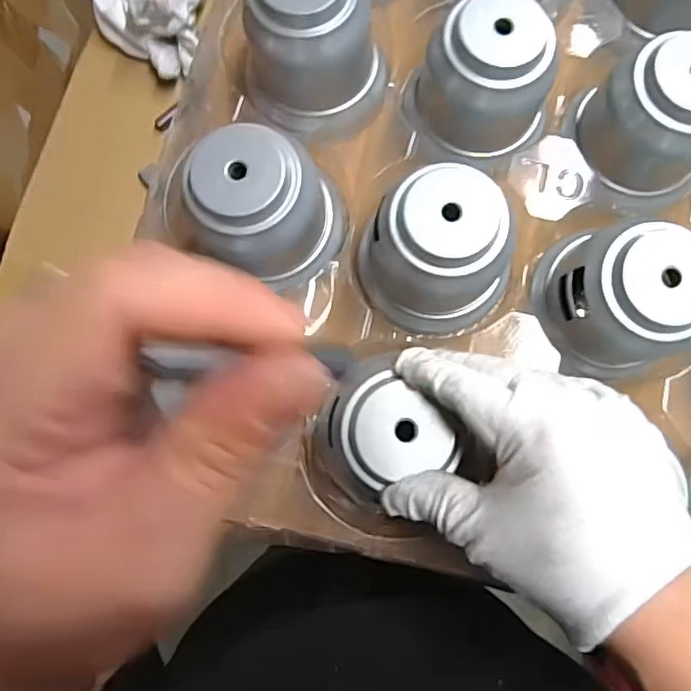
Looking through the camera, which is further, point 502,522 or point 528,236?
point 528,236

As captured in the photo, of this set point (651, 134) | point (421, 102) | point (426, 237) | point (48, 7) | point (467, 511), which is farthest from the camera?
point (48, 7)

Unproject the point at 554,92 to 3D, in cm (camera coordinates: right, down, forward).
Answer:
(13.3, -16.1, 35.2)

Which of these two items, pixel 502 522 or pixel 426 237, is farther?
pixel 426 237

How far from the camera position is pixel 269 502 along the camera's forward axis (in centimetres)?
35.1

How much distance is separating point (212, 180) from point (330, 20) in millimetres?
114

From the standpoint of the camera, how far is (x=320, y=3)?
0.998ft

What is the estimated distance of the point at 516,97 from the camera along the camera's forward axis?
0.312 m

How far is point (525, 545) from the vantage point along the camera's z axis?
8.53 inches

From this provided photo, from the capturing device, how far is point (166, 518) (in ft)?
0.376

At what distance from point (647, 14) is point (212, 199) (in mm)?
296

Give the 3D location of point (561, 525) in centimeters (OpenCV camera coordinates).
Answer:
(7.7, 6.3, 20.6)

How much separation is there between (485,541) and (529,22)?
0.256 m

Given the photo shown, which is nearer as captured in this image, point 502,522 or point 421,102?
point 502,522

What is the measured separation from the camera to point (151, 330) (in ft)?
0.344

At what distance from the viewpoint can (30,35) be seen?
35.86 inches

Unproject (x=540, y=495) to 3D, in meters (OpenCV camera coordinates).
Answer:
(0.072, 0.054, 0.212)

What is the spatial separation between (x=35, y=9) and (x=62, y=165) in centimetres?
65.0

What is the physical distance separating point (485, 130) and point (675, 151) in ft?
0.348

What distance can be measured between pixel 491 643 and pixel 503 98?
275mm

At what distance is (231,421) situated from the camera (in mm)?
115

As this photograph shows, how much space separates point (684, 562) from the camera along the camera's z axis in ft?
0.677

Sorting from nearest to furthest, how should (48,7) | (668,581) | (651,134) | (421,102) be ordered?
(668,581) < (651,134) < (421,102) < (48,7)
